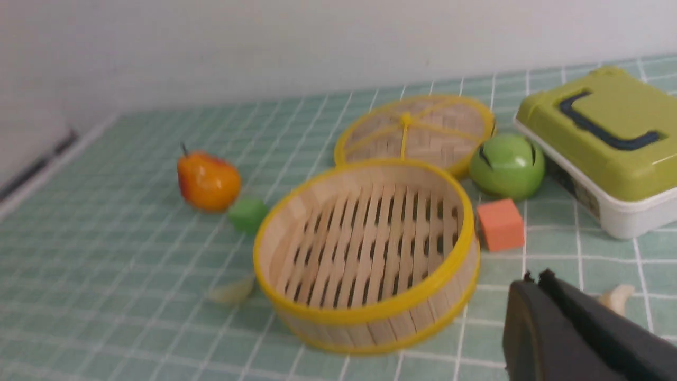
Tell me how far into the scene the surface at (84, 178) sits, measured from the camera. (Unit: centimetres) Round it.
Answer: about 92 cm
Find the steamer and give the pixel. Not visible? Then just say 'none'.
Answer: (369, 322)
If I drew a straight line from the surface at (325, 38) to the surface at (606, 217), how long would it be? (Unit: centimetres) Round it.
Answer: about 55 cm
Any dumpling in view?
Answer: yep
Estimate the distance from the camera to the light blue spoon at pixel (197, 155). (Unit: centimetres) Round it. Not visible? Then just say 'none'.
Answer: none
